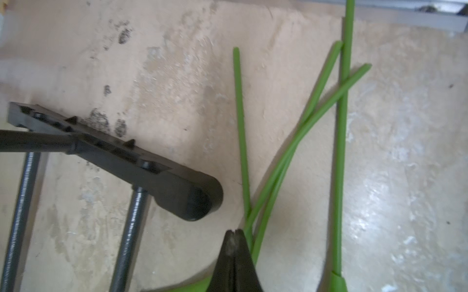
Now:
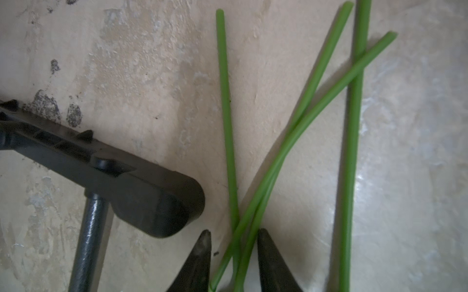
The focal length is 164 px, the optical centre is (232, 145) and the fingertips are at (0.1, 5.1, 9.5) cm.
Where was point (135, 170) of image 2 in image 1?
[171, 169]
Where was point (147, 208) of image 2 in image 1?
[181, 198]
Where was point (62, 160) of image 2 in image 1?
[115, 162]
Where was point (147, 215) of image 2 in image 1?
[180, 203]
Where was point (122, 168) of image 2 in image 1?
[160, 168]
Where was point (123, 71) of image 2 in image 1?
[160, 93]
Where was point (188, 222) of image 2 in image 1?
[210, 211]
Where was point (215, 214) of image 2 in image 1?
[232, 207]
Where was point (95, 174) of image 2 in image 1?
[141, 172]
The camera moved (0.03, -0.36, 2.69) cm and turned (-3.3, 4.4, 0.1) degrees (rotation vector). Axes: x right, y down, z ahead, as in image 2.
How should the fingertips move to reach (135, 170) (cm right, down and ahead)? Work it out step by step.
Same point in image 1: (171, 169)
Lens distortion: small
With the camera's turn undone = (171, 169) rotated by (3.3, -4.4, -0.1) degrees = (157, 160)
Parallax in x = 157 - 135 = 22 px
Pixels from centre = 157 - 232 = -75 px
Depth = (focal length · move right - pixels from centre · move ahead) / parallax = (164 · 0.03 - (-75) · 2.69) / 22 = (4.92 - (-201.75)) / 22 = 206.67 / 22 = 9.4 cm
Right of the camera = (x - centre x) · depth / focal length = (135 - 232) · 9.4 / 164 = -5.6 cm
Down from the camera = (y - centre y) · depth / focal length = (170 - 145) · 9.4 / 164 = 1.4 cm
Offset = (right, down, depth) - fingertips = (-5.6, 1.4, 9.4) - (0.1, 5.1, 9.5) = (-5.7, -3.7, -0.1) cm
If I closed now, would that point be between the fingertips? no
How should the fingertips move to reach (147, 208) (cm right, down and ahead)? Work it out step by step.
Same point in image 1: (181, 198)
Lens distortion: small
With the camera's turn undone = (181, 198) rotated by (3.3, -4.4, -0.1) degrees = (168, 189)
Parallax in x = 168 - 147 = 21 px
Pixels from centre = 168 - 232 = -64 px
Depth = (focal length · move right - pixels from centre · move ahead) / parallax = (164 · 0.03 - (-64) · 2.69) / 21 = (4.92 - (-172.16)) / 21 = 177.08 / 21 = 8.4 cm
Right of the camera ≈ -4.4 cm
Down from the camera ≈ 3.0 cm
Offset = (right, down, depth) - fingertips = (-4.4, 3.0, 8.4) - (0.1, 5.1, 9.5) = (-4.5, -2.1, -1.1) cm
If I closed now, would that point be between the fingertips? no
